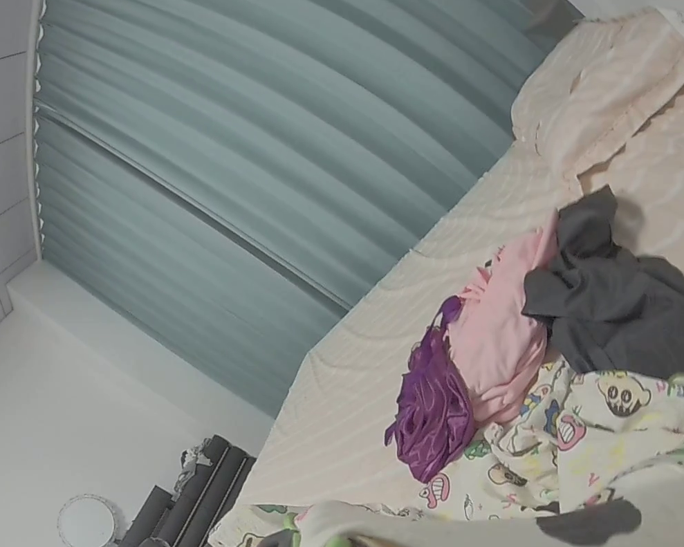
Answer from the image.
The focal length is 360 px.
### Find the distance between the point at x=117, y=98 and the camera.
Roughly 1.74 m.

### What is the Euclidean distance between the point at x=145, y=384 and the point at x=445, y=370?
Roughly 2.91 m.

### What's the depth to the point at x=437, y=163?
Roughly 1.55 m.

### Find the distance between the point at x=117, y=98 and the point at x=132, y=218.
Roughly 0.80 m.

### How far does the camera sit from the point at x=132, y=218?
Roughly 2.20 m.

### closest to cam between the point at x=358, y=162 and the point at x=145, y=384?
The point at x=358, y=162.

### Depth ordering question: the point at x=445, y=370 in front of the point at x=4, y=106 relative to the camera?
Yes.

